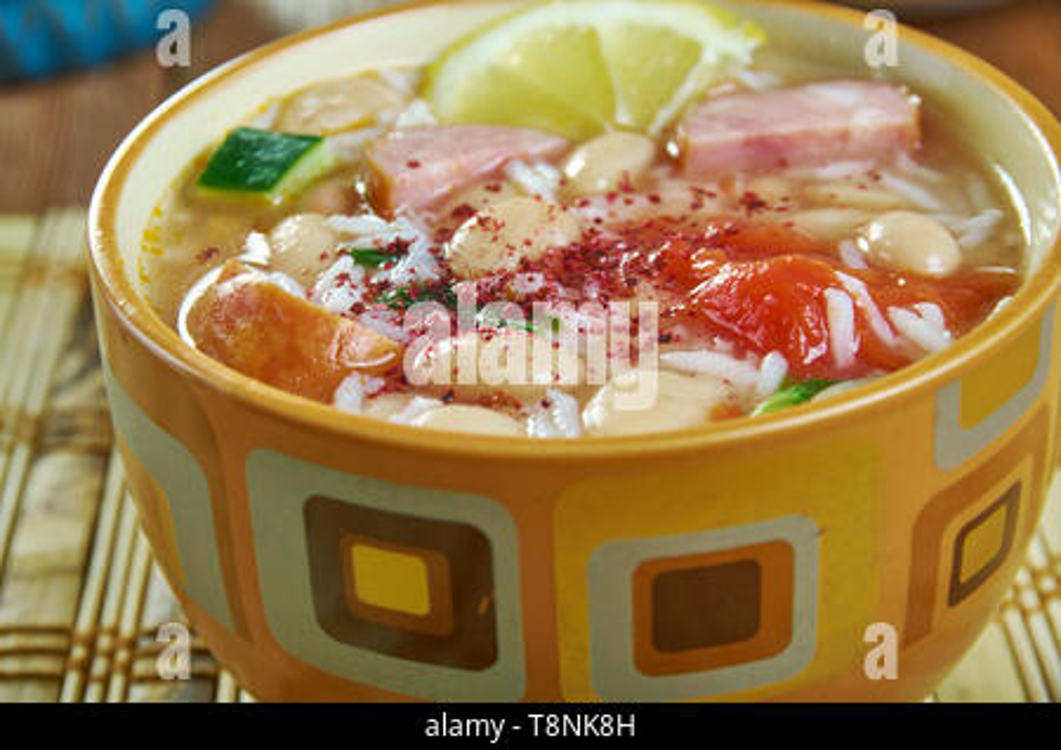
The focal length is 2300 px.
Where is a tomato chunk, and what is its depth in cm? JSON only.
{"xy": [798, 307], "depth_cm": 28.4}
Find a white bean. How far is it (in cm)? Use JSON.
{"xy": [654, 402], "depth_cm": 26.8}
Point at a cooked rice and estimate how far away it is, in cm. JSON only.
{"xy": [840, 329], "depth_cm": 28.4}
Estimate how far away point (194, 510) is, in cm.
26.9
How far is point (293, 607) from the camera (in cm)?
26.5
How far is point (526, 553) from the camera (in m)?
0.249
